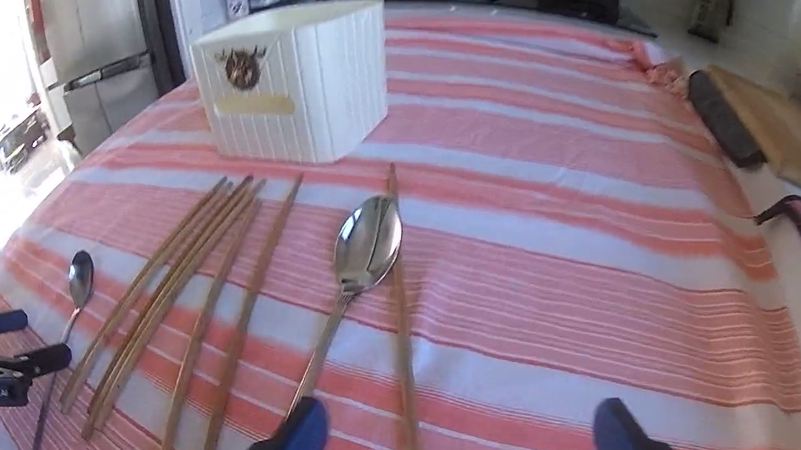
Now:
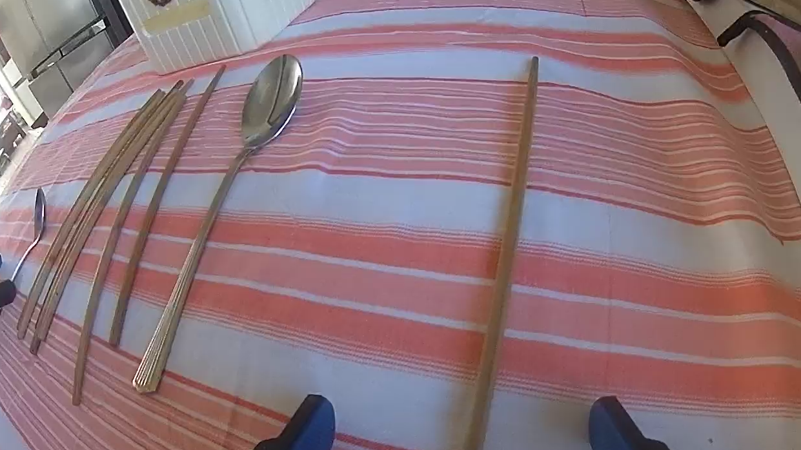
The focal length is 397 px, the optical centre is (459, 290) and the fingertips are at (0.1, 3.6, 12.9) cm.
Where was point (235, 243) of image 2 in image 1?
[344, 397]
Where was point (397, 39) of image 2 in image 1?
[481, 192]
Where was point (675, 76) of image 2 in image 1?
[718, 261]
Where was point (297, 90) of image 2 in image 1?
[398, 244]
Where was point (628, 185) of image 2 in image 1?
[678, 376]
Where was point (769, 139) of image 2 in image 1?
[787, 319]
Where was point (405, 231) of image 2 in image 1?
[509, 413]
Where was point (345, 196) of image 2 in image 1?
[451, 371]
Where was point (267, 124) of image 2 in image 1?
[367, 272]
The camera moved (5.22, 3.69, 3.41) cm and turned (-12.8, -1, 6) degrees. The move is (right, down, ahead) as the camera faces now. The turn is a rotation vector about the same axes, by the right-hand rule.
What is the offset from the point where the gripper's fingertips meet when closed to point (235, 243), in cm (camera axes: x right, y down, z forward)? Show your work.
In image 1: (344, 397)
Lens distortion: too large to triangulate
Depth by eye ≈ 15.8 cm
Right of the camera ≈ -10.1 cm
Down from the camera ≈ -2.1 cm
From the fingertips = (right, down, depth) − fingertips = (-10.1, -2.1, 15.8) − (0.1, 3.6, 12.9) = (-10.2, -5.7, 2.9) cm
Between the fingers? no
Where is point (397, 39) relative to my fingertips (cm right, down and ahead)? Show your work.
In image 1: (481, 192)
Lens distortion: too large to triangulate
Depth by eye ≈ 23.2 cm
Right of the camera ≈ -4.2 cm
Down from the camera ≈ -17.4 cm
From the fingertips = (right, down, depth) − fingertips = (-4.2, -17.4, 23.2) − (0.1, 3.6, 12.9) = (-4.3, -21.0, 10.3) cm
Between the fingers? no
